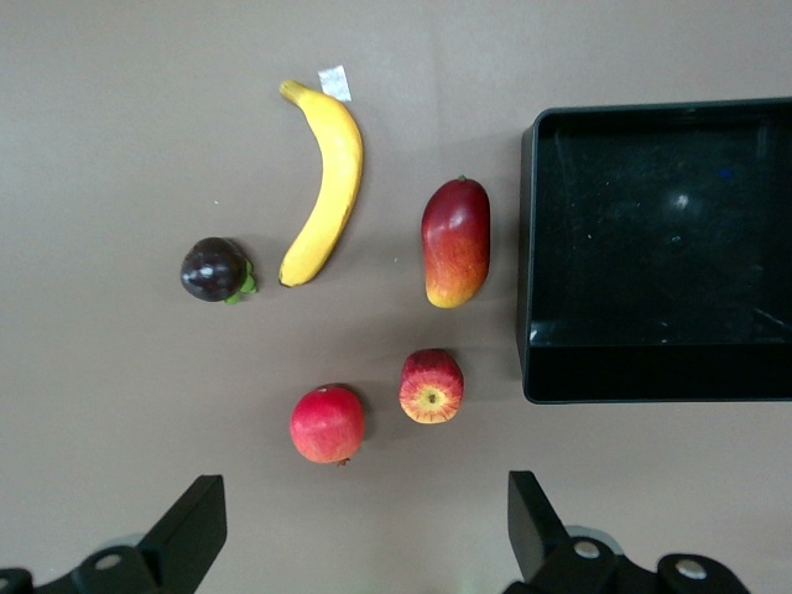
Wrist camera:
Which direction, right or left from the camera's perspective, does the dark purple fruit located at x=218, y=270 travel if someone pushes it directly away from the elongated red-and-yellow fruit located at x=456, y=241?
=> left
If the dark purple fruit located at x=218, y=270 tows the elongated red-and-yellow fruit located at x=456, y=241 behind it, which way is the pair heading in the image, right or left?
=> left
